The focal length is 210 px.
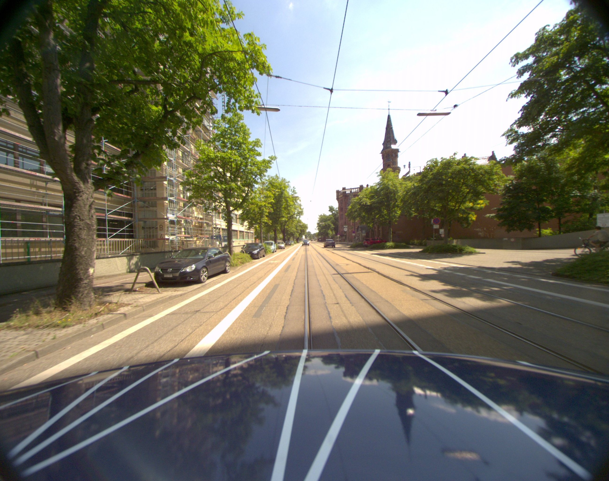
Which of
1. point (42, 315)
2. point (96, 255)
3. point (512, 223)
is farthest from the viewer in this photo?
point (512, 223)

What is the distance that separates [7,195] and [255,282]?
671 inches

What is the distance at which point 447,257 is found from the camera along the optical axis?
609 inches

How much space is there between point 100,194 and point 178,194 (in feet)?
74.8

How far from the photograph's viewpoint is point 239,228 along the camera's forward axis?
2247 inches

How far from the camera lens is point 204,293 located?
7542 millimetres

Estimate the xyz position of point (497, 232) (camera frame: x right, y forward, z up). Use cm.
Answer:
(3080, 3429, 169)

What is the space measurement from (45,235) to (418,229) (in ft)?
151

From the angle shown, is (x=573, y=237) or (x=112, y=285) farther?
(x=573, y=237)

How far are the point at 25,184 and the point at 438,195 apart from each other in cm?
2881

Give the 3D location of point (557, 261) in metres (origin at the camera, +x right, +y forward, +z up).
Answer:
(13.32, 11.32, -0.97)

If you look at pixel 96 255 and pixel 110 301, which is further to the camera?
pixel 96 255

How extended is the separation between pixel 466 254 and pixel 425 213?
21401 mm

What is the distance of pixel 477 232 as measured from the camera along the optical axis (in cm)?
3544

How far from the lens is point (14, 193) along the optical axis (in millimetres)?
13207

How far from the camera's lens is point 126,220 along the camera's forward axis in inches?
773

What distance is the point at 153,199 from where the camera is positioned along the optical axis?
2064 centimetres

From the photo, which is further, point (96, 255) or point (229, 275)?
point (96, 255)

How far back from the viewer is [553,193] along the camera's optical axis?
23.6 metres

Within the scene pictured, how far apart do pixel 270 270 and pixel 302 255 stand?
9.60 metres

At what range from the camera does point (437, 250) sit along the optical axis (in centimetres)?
1847

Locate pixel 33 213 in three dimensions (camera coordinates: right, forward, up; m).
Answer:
(-17.66, 13.88, 1.91)

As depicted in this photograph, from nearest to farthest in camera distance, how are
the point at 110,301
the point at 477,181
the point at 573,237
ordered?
the point at 110,301 < the point at 477,181 < the point at 573,237
